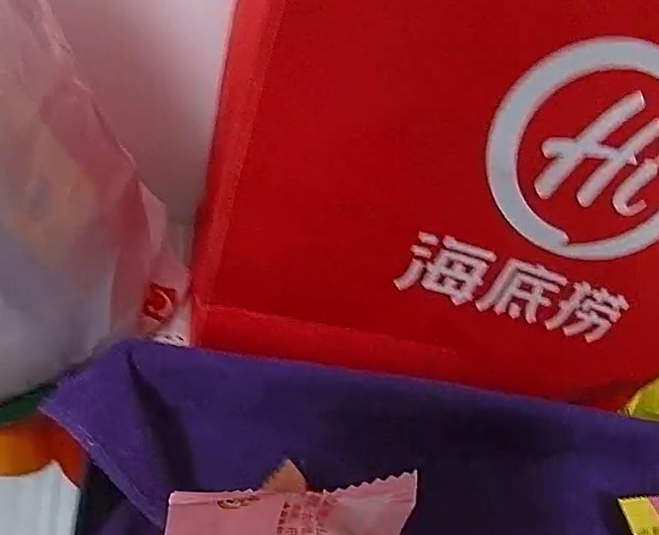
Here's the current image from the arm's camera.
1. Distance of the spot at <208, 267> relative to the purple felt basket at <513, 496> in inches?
7
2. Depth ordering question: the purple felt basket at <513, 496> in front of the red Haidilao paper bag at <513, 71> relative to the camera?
Nope.
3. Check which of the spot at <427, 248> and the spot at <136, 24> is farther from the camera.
spot at <136, 24>
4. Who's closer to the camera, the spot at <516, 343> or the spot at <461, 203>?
spot at <461, 203>
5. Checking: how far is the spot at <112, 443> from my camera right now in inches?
7
